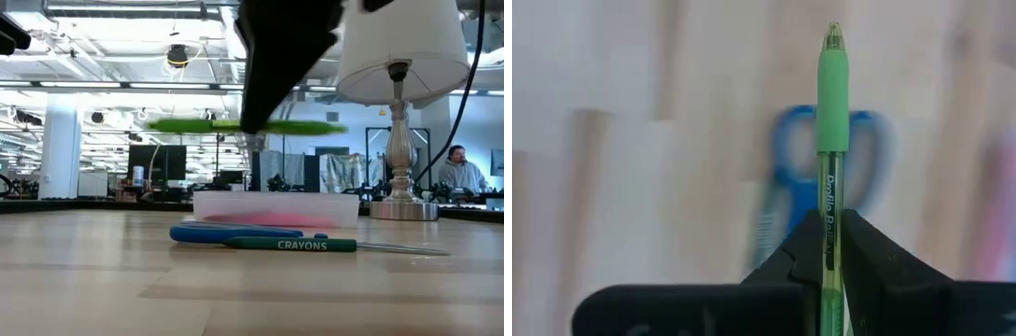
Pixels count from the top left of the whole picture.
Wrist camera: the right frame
what move, relative to the hand itself, reaches the green pen located at (833, 113)
0.0 in right / 1.5 in up / 0.1 in forward.
